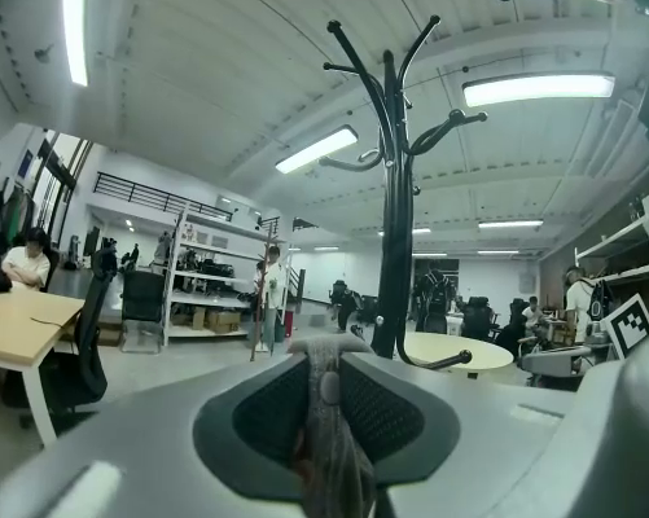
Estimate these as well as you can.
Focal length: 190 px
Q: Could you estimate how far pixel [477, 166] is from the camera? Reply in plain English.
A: From the viewpoint of this photo, pixel [477, 166] is 7.0ft away.
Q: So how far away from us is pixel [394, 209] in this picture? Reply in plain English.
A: Looking through the camera, pixel [394, 209] is about 0.9ft away.
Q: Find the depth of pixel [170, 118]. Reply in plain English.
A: Pixel [170, 118] lies at roughly 5.7ft from the camera.
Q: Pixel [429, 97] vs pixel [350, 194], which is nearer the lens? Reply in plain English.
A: Comparing how far pixel [429, 97] and pixel [350, 194] are from the camera, the nearer is pixel [429, 97].
